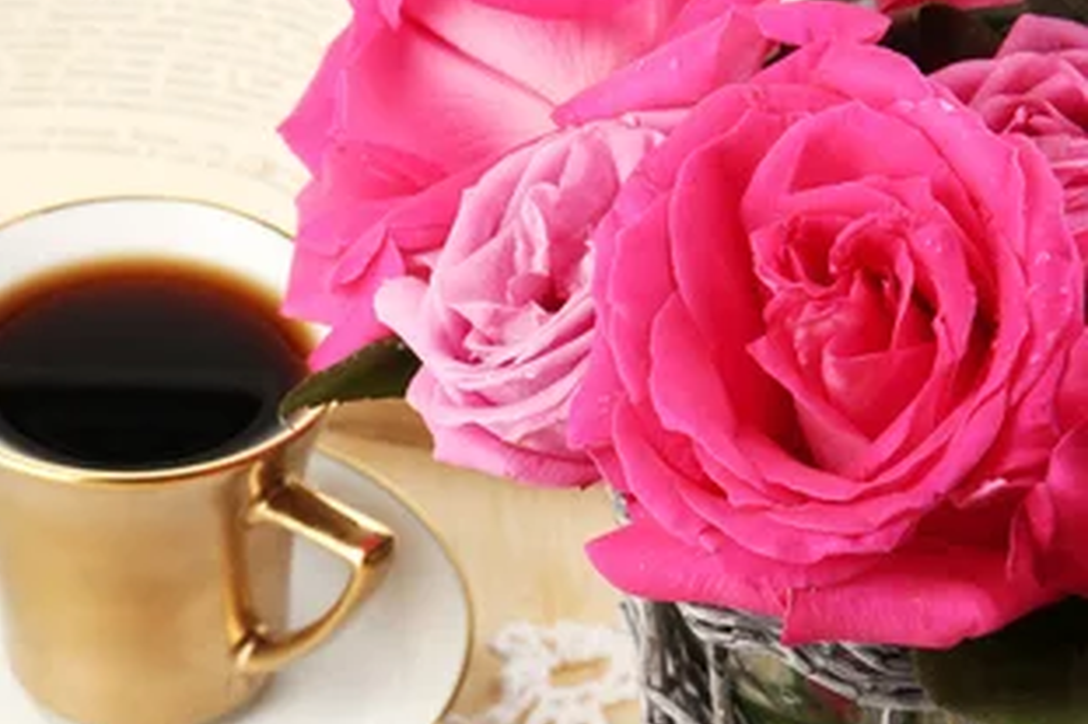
(1) Based on this photo, what's the distance between the black coffee in cup near (x=127, y=365) and the pink rose near (x=537, y=8)?
Solution: 0.161 m
(2) Is the pink rose near (x=537, y=8) at less than 0.41 m from the camera? True or false?
Solution: false
(3) Give the depth of the black coffee in cup near (x=127, y=365) relative to the camera.
Solution: 0.742 m
(4) What's the depth to the coffee cup near (x=138, y=452)?
Solution: 0.725 m
(5) point (x=68, y=375) vs point (x=1068, y=89), which is further away
Solution: point (x=68, y=375)
